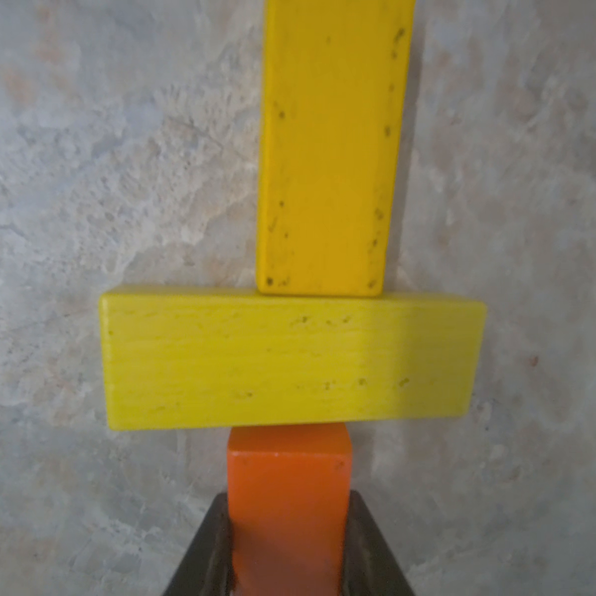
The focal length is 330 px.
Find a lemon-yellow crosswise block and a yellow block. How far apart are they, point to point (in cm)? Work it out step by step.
Lemon-yellow crosswise block: pixel (290, 359), depth ≈ 7.7 cm
Yellow block: pixel (332, 149), depth ≈ 7.2 cm
Gap across the image ≈ 4.4 cm
Depth gap = 7.7 - 7.2 = 0.5 cm
Total distance = √(gap across the image² + depth gap²) = √(4.4² + 0.5²) = 4.4 cm
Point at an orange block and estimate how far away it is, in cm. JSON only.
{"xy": [289, 480], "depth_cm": 7.9}
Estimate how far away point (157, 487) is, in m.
0.097
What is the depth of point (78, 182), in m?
0.077
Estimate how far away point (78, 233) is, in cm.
7.9
